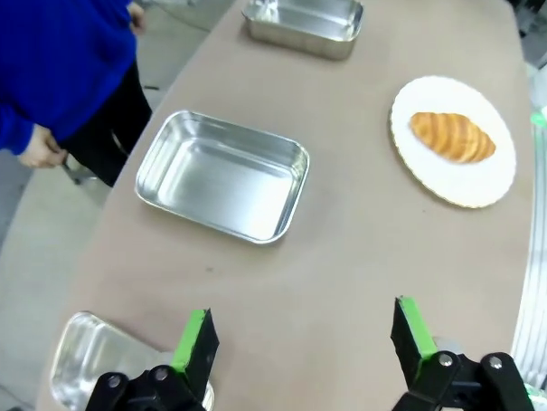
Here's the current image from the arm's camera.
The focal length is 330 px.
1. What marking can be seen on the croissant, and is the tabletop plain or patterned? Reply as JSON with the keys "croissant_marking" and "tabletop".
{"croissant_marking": "stripes", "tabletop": "plain"}
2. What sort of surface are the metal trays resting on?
A plain beige tabletop
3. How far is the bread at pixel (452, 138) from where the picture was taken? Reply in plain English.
I'd estimate 15.7 inches.
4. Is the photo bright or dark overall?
The photo is bright overall, with the scene evenly lit.
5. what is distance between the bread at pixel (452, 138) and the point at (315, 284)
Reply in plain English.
They're about 10.7 inches apart.
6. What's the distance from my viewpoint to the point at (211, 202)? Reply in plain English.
15.8 inches, roughly.
